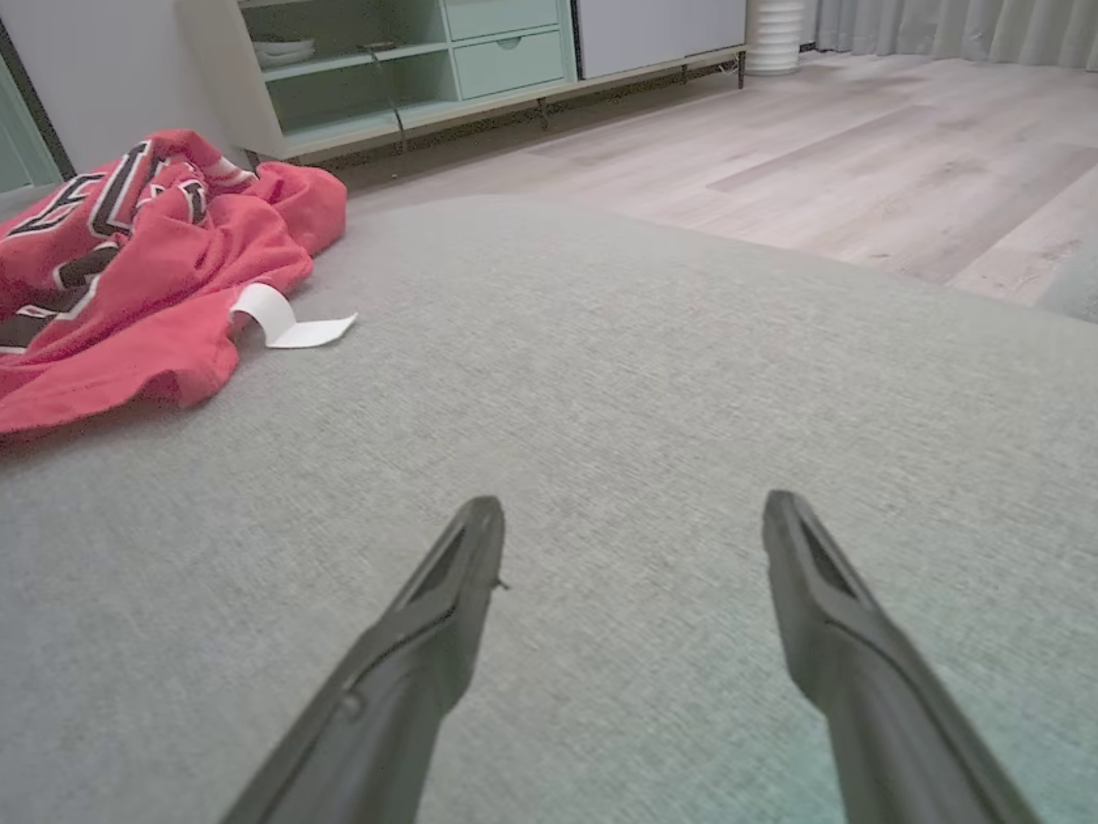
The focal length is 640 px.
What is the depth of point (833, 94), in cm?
247.4
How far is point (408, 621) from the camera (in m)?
0.08
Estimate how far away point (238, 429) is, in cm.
22.7
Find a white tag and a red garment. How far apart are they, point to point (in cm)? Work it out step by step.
White tag: pixel (288, 334), depth ≈ 28.4 cm
Red garment: pixel (73, 321), depth ≈ 26.4 cm
Gap in the image plane ≈ 8.2 cm
Depth gap = 28.4 - 26.4 = 2.0 cm
Total distance = sqrt(gap in the image plane^2 + depth gap^2) = sqrt(8.2^2 + 2.0^2) = 8.4 cm
